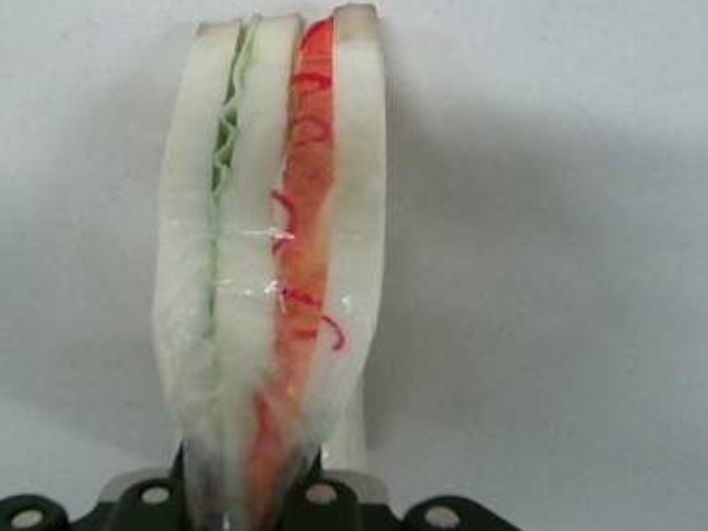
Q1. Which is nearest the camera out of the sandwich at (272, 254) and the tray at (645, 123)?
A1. the sandwich

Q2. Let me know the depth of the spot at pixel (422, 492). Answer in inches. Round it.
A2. roughly 10 in

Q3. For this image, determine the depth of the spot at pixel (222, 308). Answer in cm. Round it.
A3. roughly 13 cm

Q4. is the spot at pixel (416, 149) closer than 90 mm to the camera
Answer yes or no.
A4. no

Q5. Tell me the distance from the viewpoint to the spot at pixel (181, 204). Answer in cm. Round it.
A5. roughly 14 cm

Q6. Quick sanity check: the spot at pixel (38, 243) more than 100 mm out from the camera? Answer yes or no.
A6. yes

